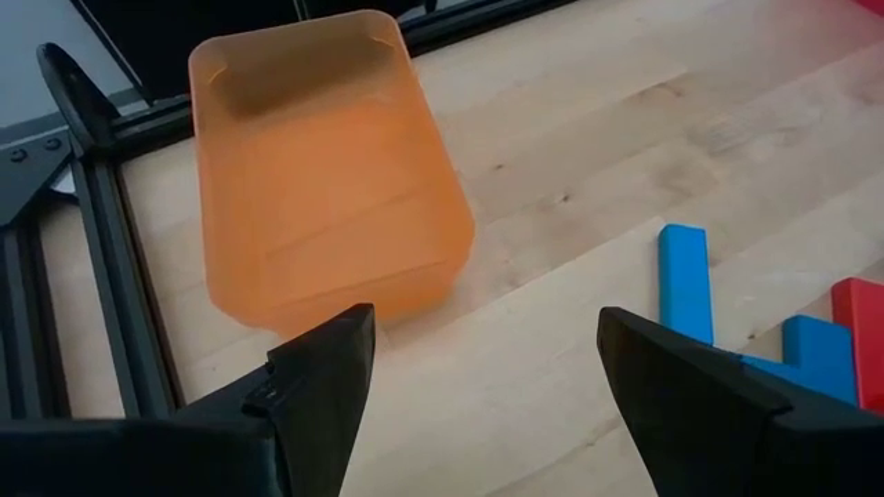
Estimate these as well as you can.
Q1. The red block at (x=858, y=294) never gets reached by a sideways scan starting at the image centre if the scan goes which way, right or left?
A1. left

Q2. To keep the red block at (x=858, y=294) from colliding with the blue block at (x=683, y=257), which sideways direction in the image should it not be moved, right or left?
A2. left

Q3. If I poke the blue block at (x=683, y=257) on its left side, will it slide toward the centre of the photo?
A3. no

